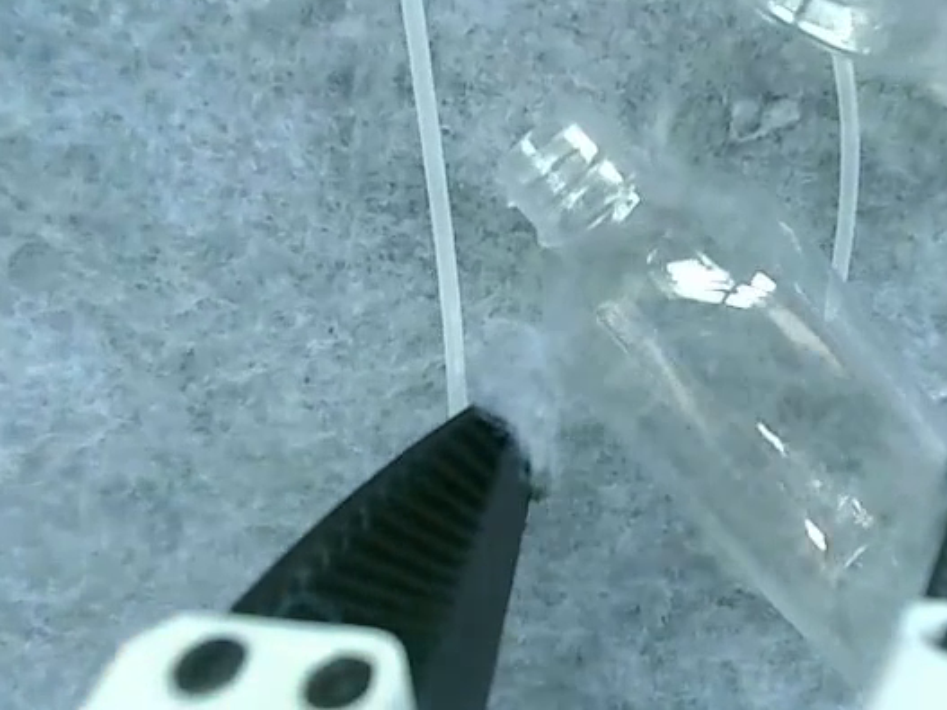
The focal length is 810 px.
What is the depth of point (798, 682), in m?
0.172
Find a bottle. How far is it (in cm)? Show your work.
Location: (800, 381)
Endpoints: (640, 457), (833, 279)
Size in pixels = sqrt((833 - 640)^2 + (457 - 279)^2) = 263 px
Physical size ≈ 4.9 cm
Depth = focal length * physical size / size in pixels = 810 * 4.9 / 263 = 15.1 cm
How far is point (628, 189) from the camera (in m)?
0.140
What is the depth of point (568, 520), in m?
0.156
